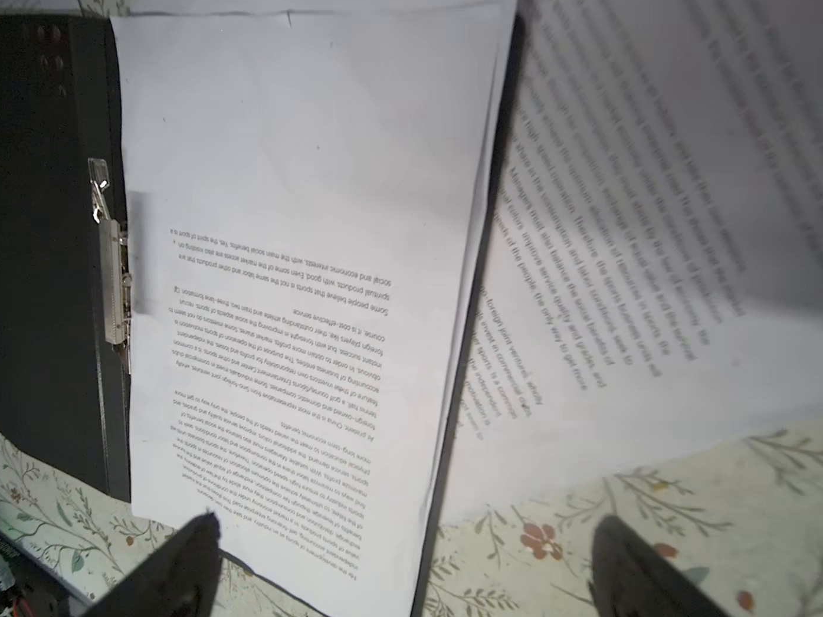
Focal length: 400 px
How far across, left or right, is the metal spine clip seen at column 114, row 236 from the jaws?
left: 6.5 inches
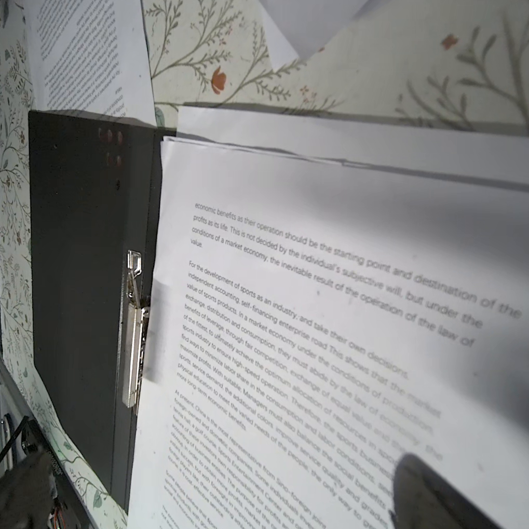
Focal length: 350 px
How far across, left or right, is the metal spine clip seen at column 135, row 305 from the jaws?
left: 2.2 inches
